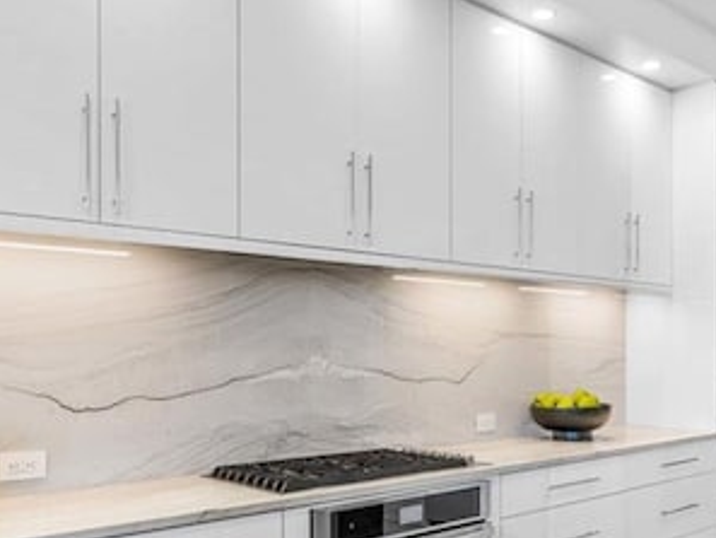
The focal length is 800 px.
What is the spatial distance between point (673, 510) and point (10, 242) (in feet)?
9.08

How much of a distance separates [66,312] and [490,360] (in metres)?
1.75

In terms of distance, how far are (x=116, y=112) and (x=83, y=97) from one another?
8 centimetres

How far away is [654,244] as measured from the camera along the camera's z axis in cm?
380

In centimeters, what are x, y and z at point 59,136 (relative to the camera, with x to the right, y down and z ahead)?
(-72, -32, 220)

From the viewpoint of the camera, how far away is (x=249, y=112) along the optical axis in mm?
2510

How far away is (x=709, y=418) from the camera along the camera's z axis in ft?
12.0

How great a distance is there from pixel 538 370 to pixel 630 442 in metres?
0.57

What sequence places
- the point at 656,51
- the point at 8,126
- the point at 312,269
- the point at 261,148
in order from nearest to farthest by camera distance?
the point at 8,126 < the point at 261,148 < the point at 312,269 < the point at 656,51

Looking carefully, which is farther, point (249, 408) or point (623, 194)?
point (623, 194)

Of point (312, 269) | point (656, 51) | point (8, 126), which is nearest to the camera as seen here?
point (8, 126)

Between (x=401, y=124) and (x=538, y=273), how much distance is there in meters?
0.87

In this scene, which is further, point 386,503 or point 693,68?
point 693,68

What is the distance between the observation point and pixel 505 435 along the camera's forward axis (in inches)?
138

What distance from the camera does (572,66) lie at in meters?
3.53

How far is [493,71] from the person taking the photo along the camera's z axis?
3.19m

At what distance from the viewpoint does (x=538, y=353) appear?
3.68 m

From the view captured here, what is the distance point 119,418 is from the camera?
253 centimetres

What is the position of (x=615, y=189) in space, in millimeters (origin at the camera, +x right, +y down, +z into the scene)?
(1206, -375, 3650)

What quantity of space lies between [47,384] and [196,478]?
509 mm

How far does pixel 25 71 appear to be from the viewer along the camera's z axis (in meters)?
2.17

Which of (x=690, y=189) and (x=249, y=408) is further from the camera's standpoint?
(x=690, y=189)

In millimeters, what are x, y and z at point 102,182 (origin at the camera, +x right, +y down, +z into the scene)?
(-637, -212, 2245)
